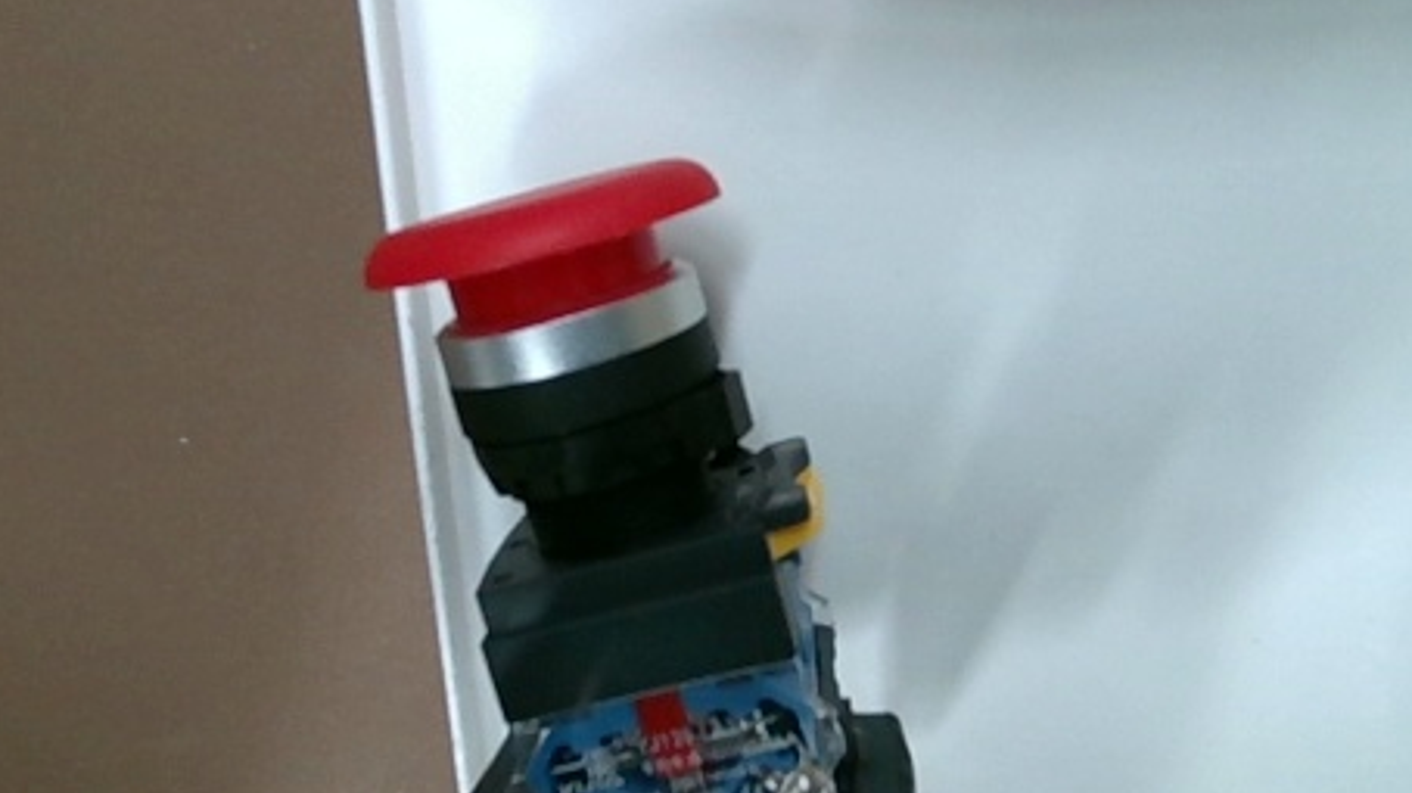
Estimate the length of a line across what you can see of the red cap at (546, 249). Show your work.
Real span ≈ 1.3 cm
Edge pixels: (529, 191), (565, 313)
Span in pixels = √((565 − 529)² + (313 − 191)²) = 127 px
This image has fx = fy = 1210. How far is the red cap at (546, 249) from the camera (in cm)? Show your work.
Distance = focal length × real span ÷ span in pixels = 1210 × 1.3 ÷ 127 = 12.4 cm
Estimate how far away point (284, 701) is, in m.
0.34
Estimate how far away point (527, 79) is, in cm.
18.4
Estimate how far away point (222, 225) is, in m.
0.31
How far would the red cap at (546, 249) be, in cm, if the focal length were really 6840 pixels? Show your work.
Distance = focal length × real span ÷ span in pixels = 6840 × 1.3 ÷ 127 = 70.0 cm
